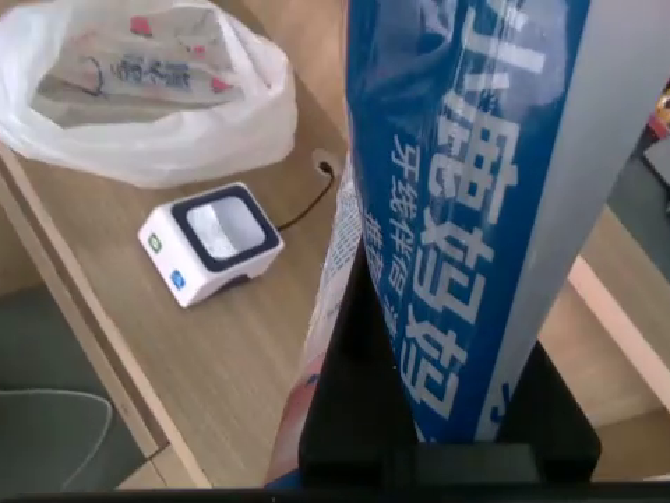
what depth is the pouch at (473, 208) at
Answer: About 5.5 centimeters.
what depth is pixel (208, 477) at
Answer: About 41.9 centimeters.
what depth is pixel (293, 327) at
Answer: About 54.0 centimeters.
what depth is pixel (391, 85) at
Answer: About 6.2 centimeters.
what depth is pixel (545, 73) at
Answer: About 4.6 centimeters.
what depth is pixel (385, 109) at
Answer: About 6.4 centimeters.
